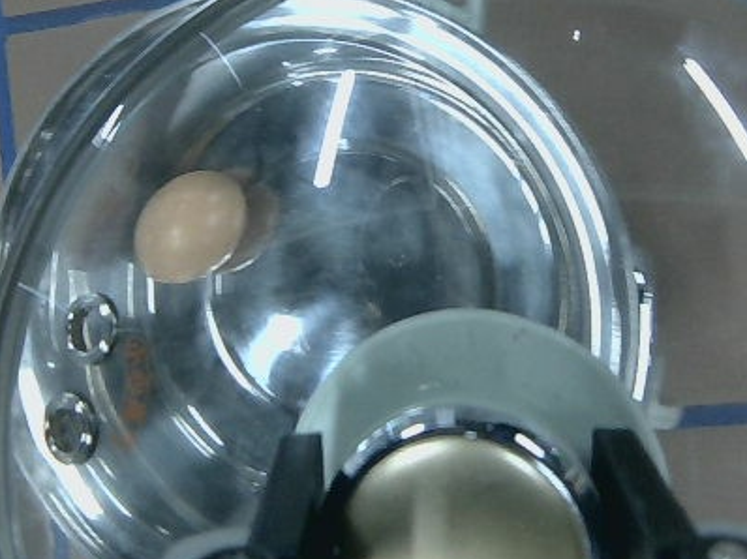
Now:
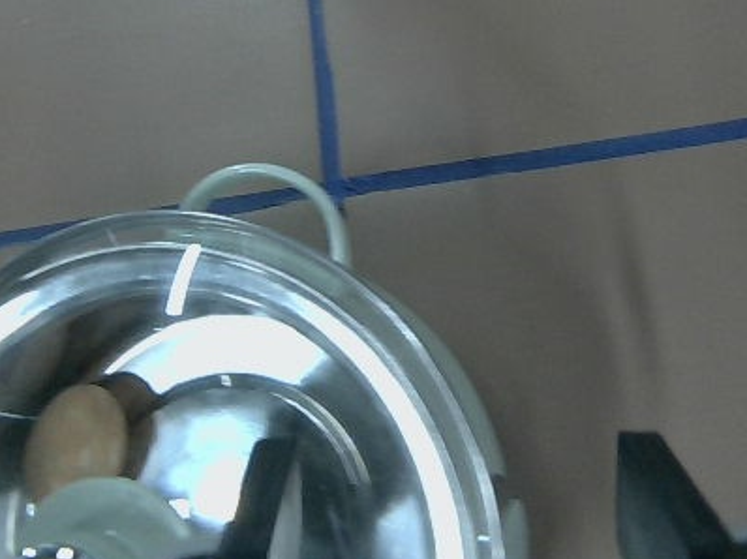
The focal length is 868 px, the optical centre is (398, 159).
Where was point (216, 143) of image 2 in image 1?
out of view
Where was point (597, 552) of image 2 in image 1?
[700, 304]
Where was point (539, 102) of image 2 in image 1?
out of view
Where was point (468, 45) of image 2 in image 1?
out of view
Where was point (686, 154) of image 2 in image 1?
out of view
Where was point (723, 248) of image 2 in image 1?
out of view
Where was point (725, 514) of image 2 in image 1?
out of view
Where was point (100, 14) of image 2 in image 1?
out of view
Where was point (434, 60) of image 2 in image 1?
out of view
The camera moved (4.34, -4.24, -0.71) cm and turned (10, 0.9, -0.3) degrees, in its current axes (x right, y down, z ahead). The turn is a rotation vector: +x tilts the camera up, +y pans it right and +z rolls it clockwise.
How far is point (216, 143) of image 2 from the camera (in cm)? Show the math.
Match in image 1: out of view, so can't triangulate
Estimated depth ≈ 46.5 cm
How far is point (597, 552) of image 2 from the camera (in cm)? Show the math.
Match in image 1: (700, 304)
Lens distortion: small
With the camera's turn undone = (700, 304) rotated by (-10, -0.9, 0.3) degrees = (697, 466)
Shift in x = 697 − 597 = 100 px
Pixels from centre = 697 − 398 = 299 px
Depth = (focal length × move right − pixels from centre × move ahead) / shift = (868 × 4.34 − 299 × (-0.71)) / 100 = (3767.12 − (-212.29)) / 100 = 3979.41 / 100 = 39.8 cm
